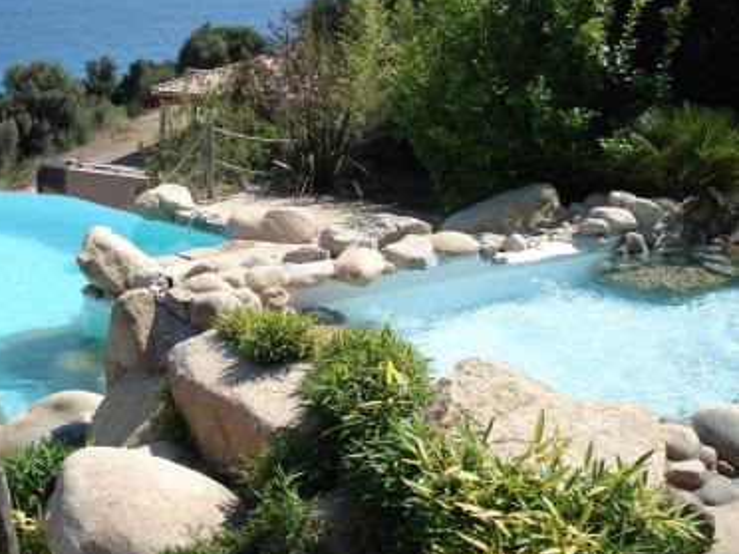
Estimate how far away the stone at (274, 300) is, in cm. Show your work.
Edge pixels: (259, 297), (290, 297)
Real size ≈ 25.0 cm
Size in pixels = 290 - 259 = 31 px
Focal length ≈ 1100 px
Distance from the camera = focal length · real size / size in pixels = 1100 · 25.0 / 31 = 887.1 cm
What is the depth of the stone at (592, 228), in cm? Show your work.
Edge pixels: (577, 226), (610, 226)
Real size ≈ 32.4 cm
Size in pixels = 610 - 577 = 33 px
Distance from the camera = focal length · real size / size in pixels = 1100 · 32.4 / 33 = 1080.0 cm
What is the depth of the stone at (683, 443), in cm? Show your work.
Edge pixels: (663, 441), (700, 441)
Real size ≈ 20.6 cm
Size in pixels = 700 - 663 = 37 px
Distance from the camera = focal length · real size / size in pixels = 1100 · 20.6 / 37 = 612.4 cm
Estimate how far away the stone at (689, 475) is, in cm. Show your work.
Edge pixels: (664, 474), (709, 474)
Real size ≈ 23.6 cm
Size in pixels = 709 - 664 = 45 px
Distance from the camera = focal length · real size / size in pixels = 1100 · 23.6 / 45 = 576.9 cm
